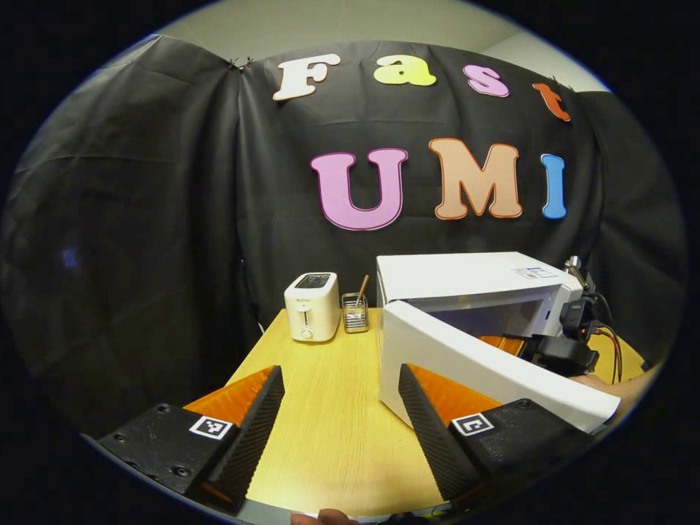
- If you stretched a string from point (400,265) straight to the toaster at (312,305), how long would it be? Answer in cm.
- 23.3 centimeters
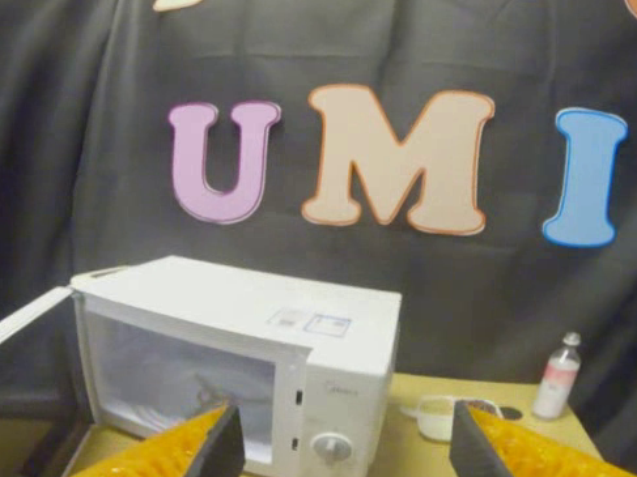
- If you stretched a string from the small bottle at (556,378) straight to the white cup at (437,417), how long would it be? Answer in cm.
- 22.7 centimeters
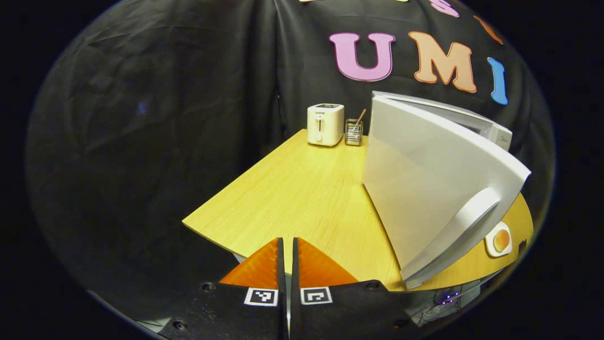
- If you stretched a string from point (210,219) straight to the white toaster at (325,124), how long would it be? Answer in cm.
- 50.4 centimeters
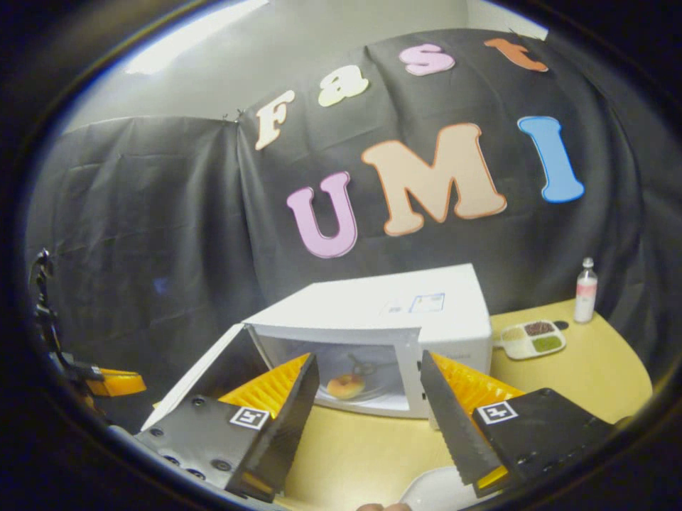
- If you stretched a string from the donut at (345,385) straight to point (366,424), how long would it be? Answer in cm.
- 10.0 centimeters
